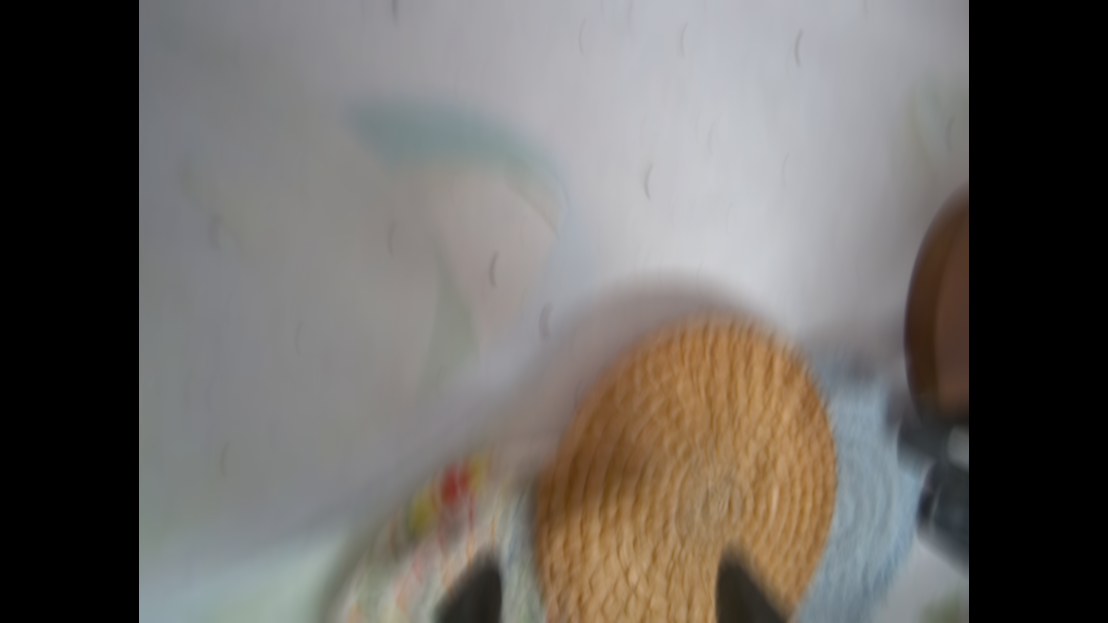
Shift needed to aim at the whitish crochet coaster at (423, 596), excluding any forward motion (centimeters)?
Go 4.9 centimeters to the left and 1.6 centimeters down.
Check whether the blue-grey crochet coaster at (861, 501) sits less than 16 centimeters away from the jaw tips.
yes
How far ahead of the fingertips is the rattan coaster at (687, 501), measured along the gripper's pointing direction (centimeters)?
3.1 centimeters forward.
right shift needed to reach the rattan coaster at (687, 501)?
yes
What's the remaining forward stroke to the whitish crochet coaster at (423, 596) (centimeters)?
0.8 centimeters or so.
